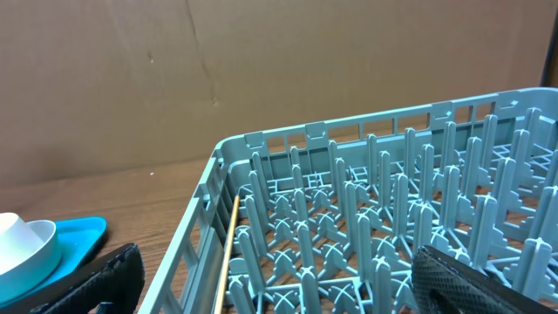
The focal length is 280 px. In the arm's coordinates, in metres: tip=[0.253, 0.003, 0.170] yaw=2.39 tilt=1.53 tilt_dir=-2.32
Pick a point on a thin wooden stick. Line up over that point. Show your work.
Thin wooden stick: pixel (223, 277)
Going straight down, the gripper lands: below the picture
Offset right in the picture ~ -0.085 m
Offset up in the picture ~ 0.137 m
Picture right, in the arm's axes = (cos(yaw), sin(yaw)) = (cos(2.39), sin(2.39)) = (-0.731, 0.683)
Picture up, in the arm's axes = (-sin(yaw), cos(yaw)) = (-0.683, -0.731)
Move = offset right * picture right + offset up * picture up = -0.085 * (-0.731, 0.683) + 0.137 * (-0.683, -0.731) = (-0.031, -0.158) m
New position = tip + move = (0.253, 0.003) + (-0.031, -0.158) = (0.222, -0.155) m
Length of the move = sqrt((-0.031)**2 + (-0.158)**2) = 0.161 m
Lined up to begin with (within 0.02 m)? 0.161 >= 0.02, so no
